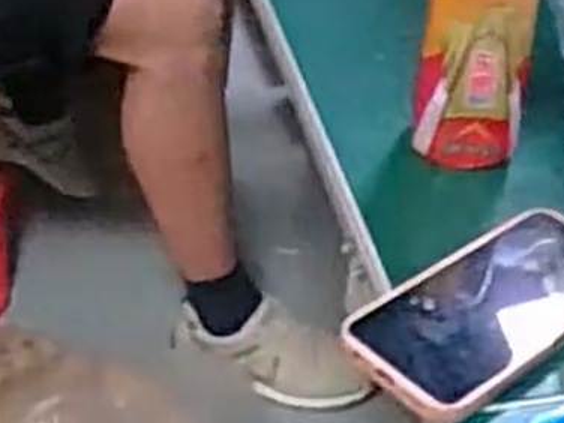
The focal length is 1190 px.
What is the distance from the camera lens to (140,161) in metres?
1.45

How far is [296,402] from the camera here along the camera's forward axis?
151.1 centimetres

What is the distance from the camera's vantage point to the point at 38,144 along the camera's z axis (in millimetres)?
1639

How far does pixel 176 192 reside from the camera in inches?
58.29

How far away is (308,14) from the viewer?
1.36 metres

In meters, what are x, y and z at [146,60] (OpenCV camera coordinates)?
(-0.144, -0.162, 1.274)

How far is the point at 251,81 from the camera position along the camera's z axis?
203.3 centimetres

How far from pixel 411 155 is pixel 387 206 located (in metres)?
0.04

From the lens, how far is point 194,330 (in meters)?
1.52

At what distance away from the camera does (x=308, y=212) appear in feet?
5.64

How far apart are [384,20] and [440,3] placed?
26.09 inches

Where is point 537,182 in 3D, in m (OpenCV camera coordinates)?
(0.160, -0.018, 0.736)

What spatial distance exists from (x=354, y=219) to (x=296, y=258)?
105.6 cm

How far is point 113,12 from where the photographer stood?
4.029ft

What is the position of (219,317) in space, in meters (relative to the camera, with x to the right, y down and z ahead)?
(-0.076, 0.131, 1.522)
